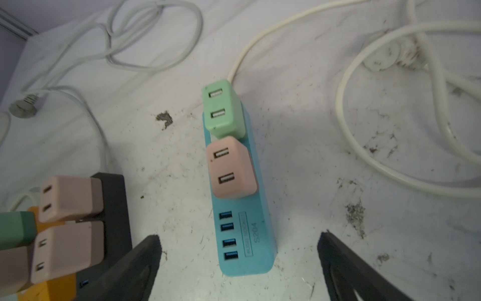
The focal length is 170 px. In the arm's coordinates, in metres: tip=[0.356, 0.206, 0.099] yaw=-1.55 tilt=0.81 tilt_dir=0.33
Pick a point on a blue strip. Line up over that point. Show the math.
Blue strip: pixel (247, 242)
Going straight down, the gripper lands at: (256, 227)
Error right in the image ~ -0.008 m
Error up in the image ~ -0.012 m
Image right, in the arm's axes = (cos(yaw), sin(yaw)) = (cos(-1.55), sin(-1.55)) = (0.021, -1.000)
Image up, in the arm's axes = (-sin(yaw), cos(yaw)) = (1.000, 0.021)
Move = error right * image right + error up * image up = -0.008 * (0.021, -1.000) + (-0.012) * (1.000, 0.021) = (-0.012, 0.008) m
New position = tip + move = (0.356, 0.206) + (-0.012, 0.008) = (0.344, 0.214) m
Distance to move = sqrt((-0.012)**2 + 0.008**2) = 0.014 m
Lined up to begin with (within 0.02 m)? 0.014 < 0.02, so yes
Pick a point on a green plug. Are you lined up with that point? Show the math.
Green plug: pixel (222, 109)
Going straight down, the gripper lands at: (256, 227)
Error right in the image ~ -0.015 m
Error up in the image ~ 0.086 m
Image right, in the arm's axes = (cos(yaw), sin(yaw)) = (cos(-1.55), sin(-1.55)) = (0.021, -1.000)
Image up, in the arm's axes = (-sin(yaw), cos(yaw)) = (1.000, 0.021)
Move = error right * image right + error up * image up = -0.015 * (0.021, -1.000) + 0.086 * (1.000, 0.021) = (0.086, 0.017) m
New position = tip + move = (0.356, 0.206) + (0.086, 0.017) = (0.442, 0.223) m
Distance to move = sqrt(0.086**2 + 0.017**2) = 0.088 m
Lined up (within 0.02 m)? 0.088 >= 0.02, so no
